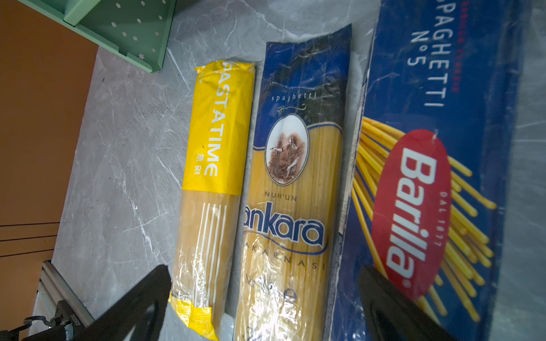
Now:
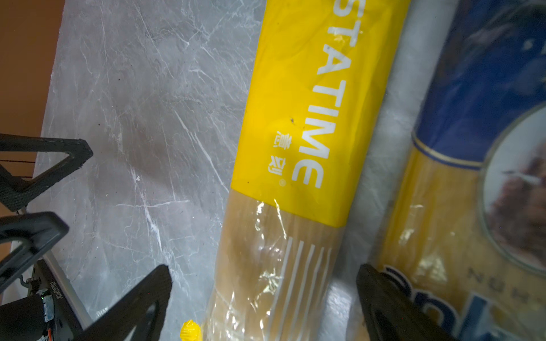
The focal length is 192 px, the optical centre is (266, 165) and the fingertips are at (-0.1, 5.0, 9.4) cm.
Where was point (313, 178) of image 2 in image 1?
[214, 172]
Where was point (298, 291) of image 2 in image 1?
[209, 229]
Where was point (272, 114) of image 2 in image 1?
[195, 145]
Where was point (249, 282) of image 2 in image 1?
[189, 234]
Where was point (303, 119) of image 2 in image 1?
[207, 145]
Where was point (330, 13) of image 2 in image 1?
[215, 95]
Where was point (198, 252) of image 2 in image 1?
[174, 244]
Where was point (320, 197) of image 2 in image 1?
[217, 180]
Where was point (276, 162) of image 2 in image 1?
[197, 168]
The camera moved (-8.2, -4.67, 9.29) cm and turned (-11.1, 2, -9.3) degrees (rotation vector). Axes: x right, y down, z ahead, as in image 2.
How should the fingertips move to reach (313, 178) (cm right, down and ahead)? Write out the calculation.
In image 1: (214, 172)
Lens distortion: small
Corrected for the turn = (214, 172) rotated by (11.1, -2, 9.3) degrees = (208, 125)
Parallax in x = 208 - 313 = -105 px
Pixels from centre = 208 - 266 = -58 px
Depth = (focal length × move right - pixels from centre × move ahead) / parallax = (192 × (-8.2) - (-58) × 9.29) / (-105) = (-1574.4 - (-538.82)) / (-105) = -1035.58 / (-105) = 9.9 cm
Right of the camera = (x - centre x) × depth / focal length = (313 - 266) × 9.9 / 192 = 2.4 cm
Down from the camera = (y - centre y) × depth / focal length = (178 - 165) × 9.9 / 192 = 0.7 cm
Offset = (right, down, depth) - fingertips = (2.4, 0.7, 9.9) - (-0.1, 5.0, 9.4) = (2.5, -4.3, 0.5) cm
Between the fingers? no
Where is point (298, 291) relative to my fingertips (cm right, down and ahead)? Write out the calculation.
In image 1: (209, 229)
Lens distortion: small
Corrected for the turn = (209, 229) rotated by (11.1, -2, 9.3) degrees = (198, 180)
Parallax in y = 180 - 291 = -111 px
Pixels from centre = 180 - 165 = 15 px
Depth = (focal length × move down - pixels from centre × move ahead) / parallax = (192 × (-4.67) - 15 × 9.29) / (-111) = (-896.64 - 139.35) / (-111) = -1035.99 / (-111) = 9.3 cm
Right of the camera ≈ 1.6 cm
Down from the camera ≈ 5.8 cm
Offset = (right, down, depth) - fingertips = (1.6, 5.8, 9.3) - (-0.1, 5.0, 9.4) = (1.7, 0.8, -0.1) cm
Between the fingers? yes
